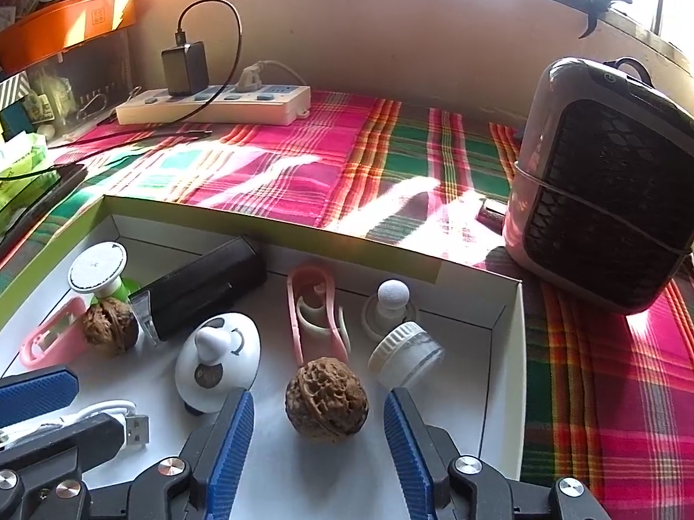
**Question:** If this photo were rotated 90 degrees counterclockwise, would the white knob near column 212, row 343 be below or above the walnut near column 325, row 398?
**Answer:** below

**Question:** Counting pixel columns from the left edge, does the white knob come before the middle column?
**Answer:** yes

